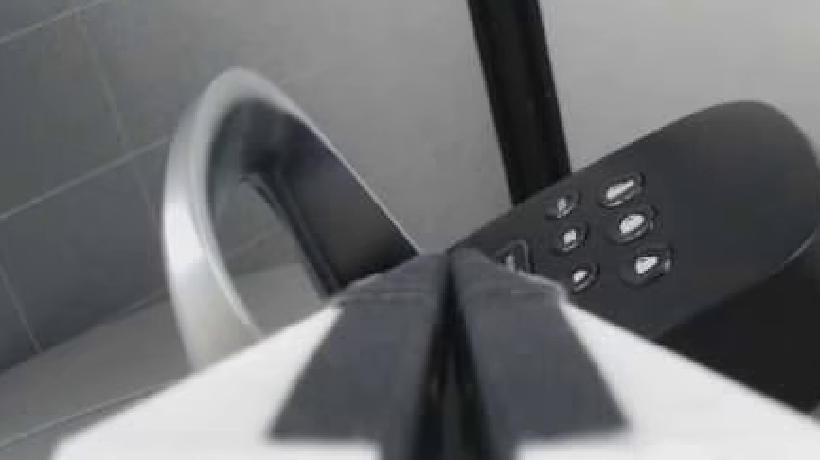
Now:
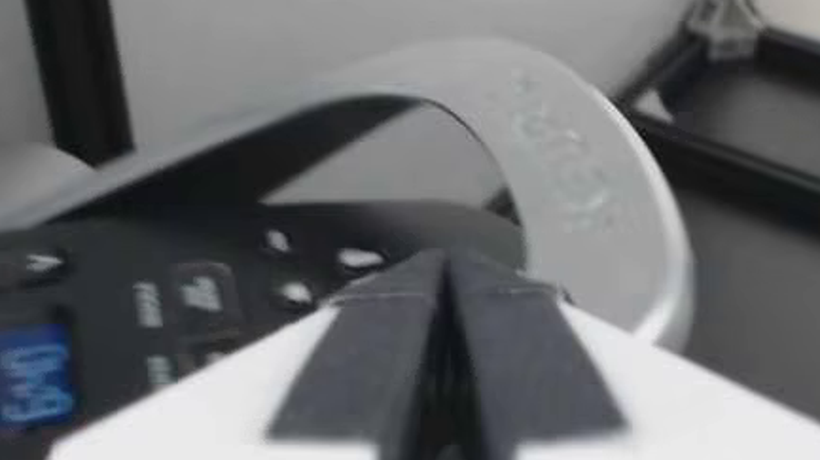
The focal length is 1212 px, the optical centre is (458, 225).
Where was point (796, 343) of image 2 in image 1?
out of view
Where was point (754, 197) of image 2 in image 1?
out of view
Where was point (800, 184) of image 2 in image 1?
out of view
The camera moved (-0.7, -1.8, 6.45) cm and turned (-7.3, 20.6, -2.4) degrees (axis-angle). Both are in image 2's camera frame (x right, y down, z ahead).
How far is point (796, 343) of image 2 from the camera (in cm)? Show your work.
In image 1: out of view, so can't triangulate
Depth ≈ 61.8 cm
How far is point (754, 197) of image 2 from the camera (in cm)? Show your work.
In image 1: out of view, so can't triangulate
Depth ≈ 70.2 cm
